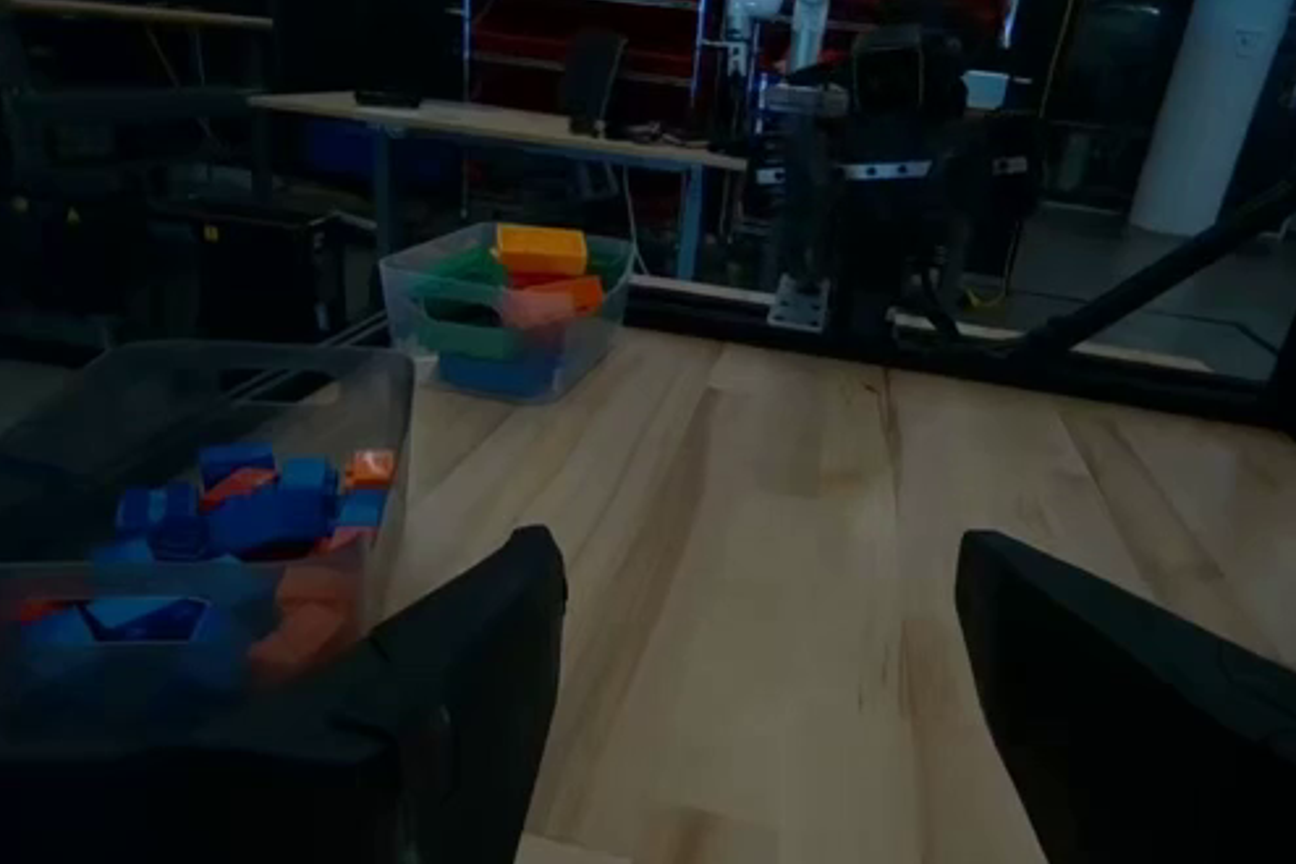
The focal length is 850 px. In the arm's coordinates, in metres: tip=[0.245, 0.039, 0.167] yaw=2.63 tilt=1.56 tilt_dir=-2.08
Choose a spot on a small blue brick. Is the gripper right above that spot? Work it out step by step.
Small blue brick: at (223, 459)
Going straight down, the gripper lands: below the image
Offset right in the image ≈ -0.221 m
Offset up in the image ≈ 0.266 m
Image right, in the arm's axes = (cos(yaw), sin(yaw)) = (cos(2.63), sin(2.63)) = (-0.872, 0.490)
Image up, in the arm's axes = (-sin(yaw), cos(yaw)) = (-0.490, -0.872)
Move = offset right × image right + offset up × image up = -0.221 × (-0.872, 0.490) + 0.266 × (-0.490, -0.872) = (0.062, -0.340) m
New position = tip + move = (0.245, 0.039) + (0.062, -0.340) = (0.307, -0.301) m
Distance to move = √(0.062² + (-0.340)²) = 0.346 m
Lined up (within 0.02 m)? 0.346 ≥ 0.02, so no
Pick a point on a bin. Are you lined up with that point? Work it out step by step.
Bin: at (82, 438)
Going straight down, the gripper lands: below the image
Offset right in the image ≈ -0.282 m
Offset up in the image ≈ 0.259 m
Image right, in the arm's axes = (cos(yaw), sin(yaw)) = (cos(2.63), sin(2.63)) = (-0.872, 0.490)
Image up, in the arm's axes = (-sin(yaw), cos(yaw)) = (-0.490, -0.872)
Move = offset right × image right + offset up × image up = -0.282 × (-0.872, 0.490) + 0.259 × (-0.490, -0.872) = (0.119, -0.364) m
New position = tip + move = (0.245, 0.039) + (0.119, -0.364) = (0.364, -0.325) m
Distance to move = √(0.119² + (-0.364)²) = 0.383 m
Lined up (within 0.02 m)? 0.383 ≥ 0.02, so no
